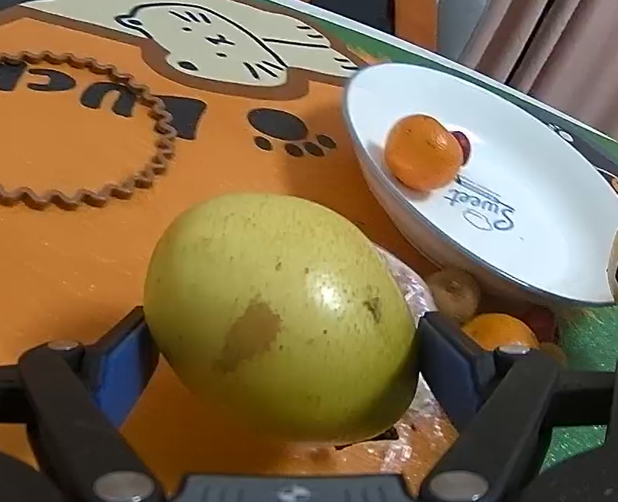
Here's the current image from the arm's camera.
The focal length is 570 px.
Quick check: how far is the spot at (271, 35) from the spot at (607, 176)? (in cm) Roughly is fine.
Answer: 33 centimeters
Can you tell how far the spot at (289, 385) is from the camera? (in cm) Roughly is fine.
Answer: 12 centimeters
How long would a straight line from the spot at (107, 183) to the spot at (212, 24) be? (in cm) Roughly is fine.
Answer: 21 centimeters
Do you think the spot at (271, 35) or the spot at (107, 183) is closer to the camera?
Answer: the spot at (107, 183)
